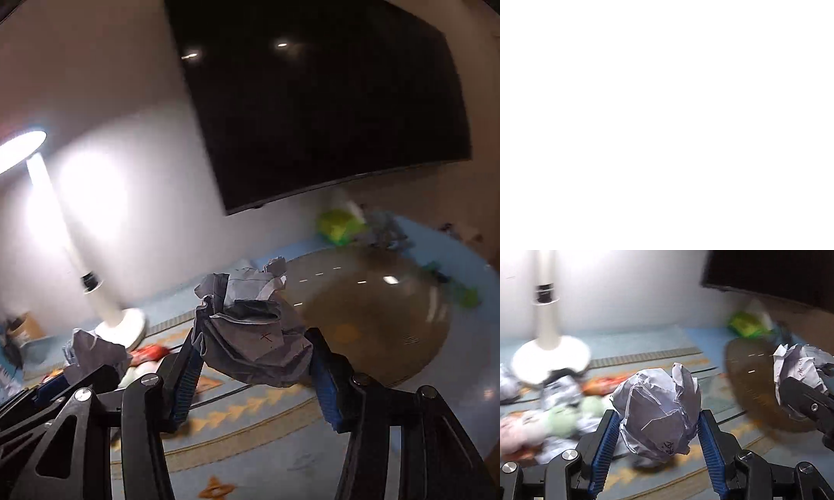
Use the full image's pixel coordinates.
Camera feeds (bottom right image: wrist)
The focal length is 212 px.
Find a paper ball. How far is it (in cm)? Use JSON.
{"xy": [659, 413], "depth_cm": 10.5}
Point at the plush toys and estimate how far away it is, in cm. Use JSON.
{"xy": [522, 430], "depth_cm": 20.0}
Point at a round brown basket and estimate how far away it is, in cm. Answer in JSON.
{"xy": [759, 386], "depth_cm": 40.9}
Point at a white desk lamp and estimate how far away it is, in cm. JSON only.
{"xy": [549, 351], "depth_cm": 37.5}
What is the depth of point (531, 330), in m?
0.405
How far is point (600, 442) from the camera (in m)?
0.087
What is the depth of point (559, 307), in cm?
40.9
